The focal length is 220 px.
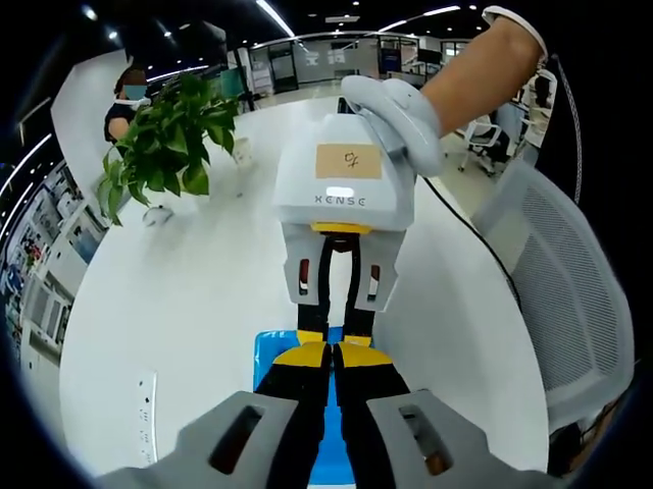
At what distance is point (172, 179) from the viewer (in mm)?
319

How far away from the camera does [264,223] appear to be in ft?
1.331

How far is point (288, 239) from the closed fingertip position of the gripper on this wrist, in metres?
0.080

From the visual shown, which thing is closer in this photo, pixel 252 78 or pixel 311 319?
pixel 311 319

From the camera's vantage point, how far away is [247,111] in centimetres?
139.0

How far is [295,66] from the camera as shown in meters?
4.086

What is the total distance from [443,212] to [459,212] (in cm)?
3.9

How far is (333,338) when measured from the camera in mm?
211

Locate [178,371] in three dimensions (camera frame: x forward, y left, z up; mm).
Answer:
(216, 226, -187)

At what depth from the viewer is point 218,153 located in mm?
733

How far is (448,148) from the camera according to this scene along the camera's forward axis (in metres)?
2.140

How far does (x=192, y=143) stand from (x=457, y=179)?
2.025 metres

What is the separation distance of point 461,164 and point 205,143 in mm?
2175

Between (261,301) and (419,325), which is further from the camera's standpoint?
(261,301)

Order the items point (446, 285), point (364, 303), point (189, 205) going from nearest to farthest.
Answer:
point (364, 303) < point (446, 285) < point (189, 205)

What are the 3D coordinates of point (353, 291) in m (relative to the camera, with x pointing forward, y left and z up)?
(0.159, -0.017, -0.035)

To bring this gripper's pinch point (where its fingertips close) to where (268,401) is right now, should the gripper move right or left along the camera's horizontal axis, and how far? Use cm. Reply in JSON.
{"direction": "left", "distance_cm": 2.3}

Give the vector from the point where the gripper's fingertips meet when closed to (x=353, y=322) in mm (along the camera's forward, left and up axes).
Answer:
(39, -13, 0)

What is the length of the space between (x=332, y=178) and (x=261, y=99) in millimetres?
6158

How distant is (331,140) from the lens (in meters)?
0.084

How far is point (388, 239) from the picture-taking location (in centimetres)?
14.5

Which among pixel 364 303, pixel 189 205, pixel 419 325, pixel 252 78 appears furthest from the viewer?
pixel 252 78

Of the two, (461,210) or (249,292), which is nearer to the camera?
(249,292)

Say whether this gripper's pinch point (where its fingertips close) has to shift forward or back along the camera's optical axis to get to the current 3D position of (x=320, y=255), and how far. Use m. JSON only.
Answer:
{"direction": "forward", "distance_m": 0.036}

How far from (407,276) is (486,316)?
13.7cm

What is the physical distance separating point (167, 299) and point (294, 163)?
382 millimetres

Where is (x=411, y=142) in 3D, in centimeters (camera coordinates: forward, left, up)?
(8.5, -3.6, 4.7)
